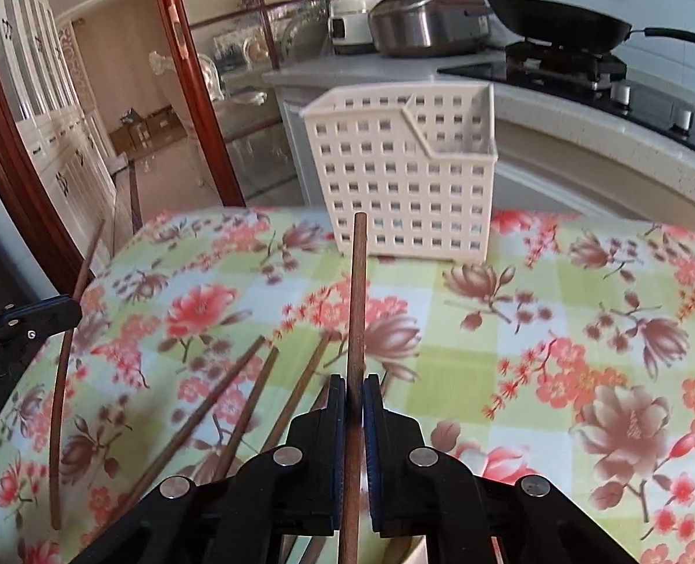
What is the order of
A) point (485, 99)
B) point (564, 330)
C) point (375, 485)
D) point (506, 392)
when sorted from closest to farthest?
point (375, 485)
point (506, 392)
point (564, 330)
point (485, 99)

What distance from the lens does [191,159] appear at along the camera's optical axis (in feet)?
10.67

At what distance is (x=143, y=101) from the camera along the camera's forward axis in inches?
174.31

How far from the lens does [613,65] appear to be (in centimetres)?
44.5

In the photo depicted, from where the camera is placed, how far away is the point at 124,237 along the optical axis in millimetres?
2211

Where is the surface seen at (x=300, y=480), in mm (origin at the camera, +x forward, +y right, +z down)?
(71, -11, 45)

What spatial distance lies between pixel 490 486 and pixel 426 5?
96.7 centimetres

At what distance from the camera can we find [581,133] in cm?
34.7

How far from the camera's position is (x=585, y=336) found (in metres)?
0.23

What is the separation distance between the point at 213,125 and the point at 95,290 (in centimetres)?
100.8

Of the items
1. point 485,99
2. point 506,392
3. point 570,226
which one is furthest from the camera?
point 570,226

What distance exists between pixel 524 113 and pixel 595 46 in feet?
0.93

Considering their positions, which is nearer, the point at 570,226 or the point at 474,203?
the point at 474,203

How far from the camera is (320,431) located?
0.09 meters

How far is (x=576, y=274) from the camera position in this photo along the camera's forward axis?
27.6 centimetres

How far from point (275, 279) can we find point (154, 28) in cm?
612.1

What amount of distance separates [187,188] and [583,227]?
9.441ft

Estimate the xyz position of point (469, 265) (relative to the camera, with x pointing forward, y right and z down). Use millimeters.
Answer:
(308, 109, -15)

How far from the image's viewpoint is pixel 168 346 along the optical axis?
0.30 m

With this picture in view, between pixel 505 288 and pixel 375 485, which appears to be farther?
pixel 505 288

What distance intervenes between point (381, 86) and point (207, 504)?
326mm

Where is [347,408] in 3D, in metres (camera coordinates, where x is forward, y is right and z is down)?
(0.109, 0.000, 0.040)
